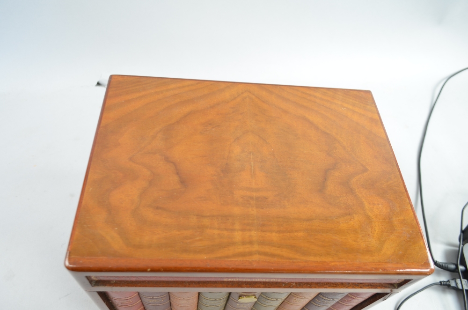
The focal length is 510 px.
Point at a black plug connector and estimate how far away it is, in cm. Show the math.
Pixel: (449, 266)
Edges: (434, 263), (465, 269)
Apparent size = sqrt((465 - 434)**2 + (269 - 263)**2) = 32 px
Actual size ~ 4.8 cm
Depth = focal length * actual size / apparent size = 510 * 4.8 / 32 = 76.5 cm
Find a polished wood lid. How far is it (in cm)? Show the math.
Pixel: (242, 182)
Edges: (88, 171), (408, 196)
Apparent size = sqrt((408 - 88)**2 + (196 - 171)**2) = 321 px
Actual size ~ 35.3 cm
Depth = focal length * actual size / apparent size = 510 * 35.3 / 321 = 56.1 cm
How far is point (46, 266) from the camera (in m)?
0.692
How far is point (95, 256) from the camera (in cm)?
48.8
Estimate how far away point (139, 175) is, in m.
0.549
